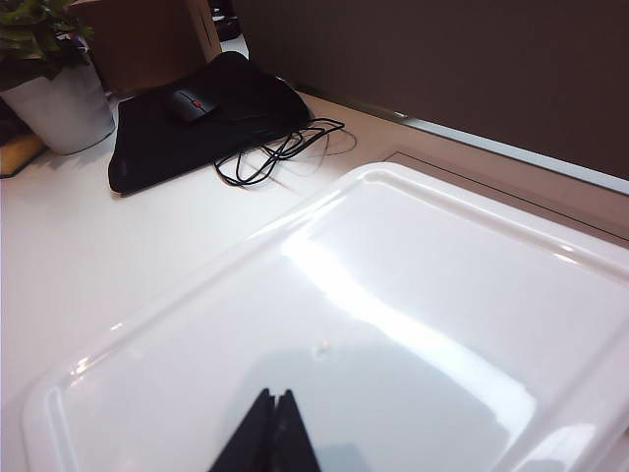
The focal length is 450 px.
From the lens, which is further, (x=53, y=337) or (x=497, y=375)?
(x=53, y=337)

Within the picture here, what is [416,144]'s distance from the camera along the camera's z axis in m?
0.513

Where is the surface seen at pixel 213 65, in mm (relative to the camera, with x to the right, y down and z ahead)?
(-196, -312, 829)

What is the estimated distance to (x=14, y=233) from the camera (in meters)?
0.600

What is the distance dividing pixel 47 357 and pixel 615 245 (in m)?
0.474

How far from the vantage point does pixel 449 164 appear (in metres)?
0.465

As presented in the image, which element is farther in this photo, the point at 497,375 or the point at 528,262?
the point at 528,262

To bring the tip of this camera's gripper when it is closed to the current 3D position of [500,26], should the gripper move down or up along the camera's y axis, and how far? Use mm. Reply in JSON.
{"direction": "up", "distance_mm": 205}

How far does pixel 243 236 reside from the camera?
0.463 meters

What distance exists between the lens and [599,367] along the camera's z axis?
0.851ft

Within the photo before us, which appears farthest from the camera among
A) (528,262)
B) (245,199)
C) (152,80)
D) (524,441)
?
(152,80)

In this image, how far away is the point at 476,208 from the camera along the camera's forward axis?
372 mm

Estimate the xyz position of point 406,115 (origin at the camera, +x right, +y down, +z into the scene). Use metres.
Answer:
(0.103, -0.141, 0.533)

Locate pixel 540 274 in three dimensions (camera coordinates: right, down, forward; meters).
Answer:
(0.156, 0.029, 0.318)

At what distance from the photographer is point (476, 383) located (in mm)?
268

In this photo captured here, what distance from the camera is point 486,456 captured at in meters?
0.237

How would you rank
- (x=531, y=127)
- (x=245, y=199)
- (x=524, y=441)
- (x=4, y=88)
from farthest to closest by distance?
(x=4, y=88) → (x=245, y=199) → (x=531, y=127) → (x=524, y=441)

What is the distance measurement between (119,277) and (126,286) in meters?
0.021

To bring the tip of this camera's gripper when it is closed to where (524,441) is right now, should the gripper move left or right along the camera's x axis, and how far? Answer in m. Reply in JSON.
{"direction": "right", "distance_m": 0.118}

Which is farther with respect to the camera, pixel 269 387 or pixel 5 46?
pixel 5 46

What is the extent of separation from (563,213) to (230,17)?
0.953 meters

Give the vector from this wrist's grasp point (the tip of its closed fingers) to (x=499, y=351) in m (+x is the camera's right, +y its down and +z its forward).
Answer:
(0.121, 0.036, 0.185)

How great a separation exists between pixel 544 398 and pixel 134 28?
2.857 feet

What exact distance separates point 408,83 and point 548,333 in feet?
1.036

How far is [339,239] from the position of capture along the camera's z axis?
39.3 cm

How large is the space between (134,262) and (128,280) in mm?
28

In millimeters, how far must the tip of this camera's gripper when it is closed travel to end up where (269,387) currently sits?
211
